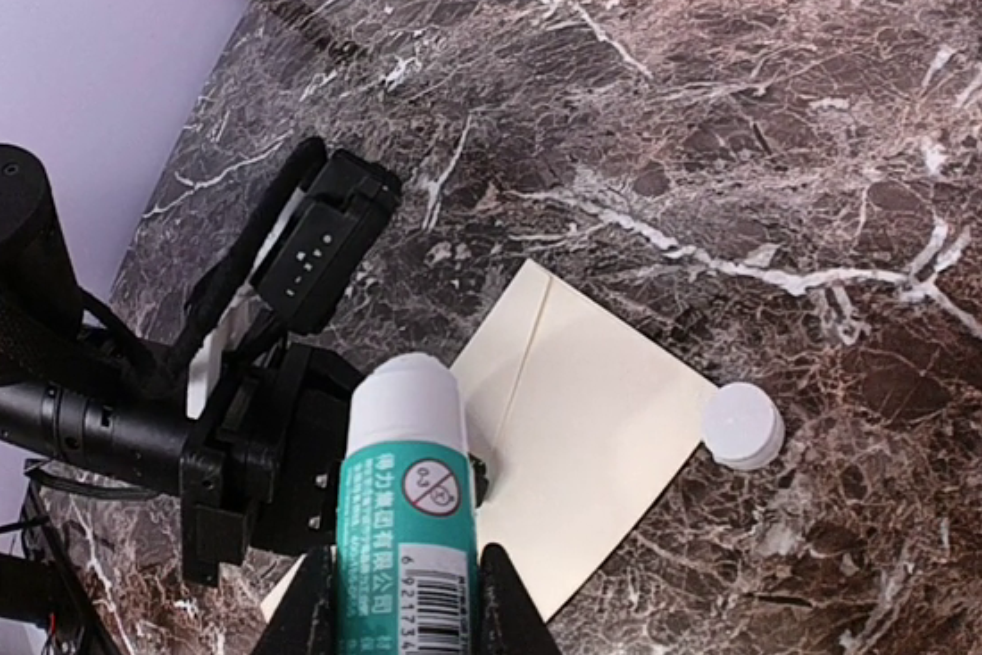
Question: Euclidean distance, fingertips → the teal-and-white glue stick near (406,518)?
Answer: 1.5 centimetres.

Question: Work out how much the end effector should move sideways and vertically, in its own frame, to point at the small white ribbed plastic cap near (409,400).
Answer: Right by 0.1 centimetres, then up by 2.2 centimetres.

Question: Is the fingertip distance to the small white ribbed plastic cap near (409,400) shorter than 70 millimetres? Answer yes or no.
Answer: Yes.

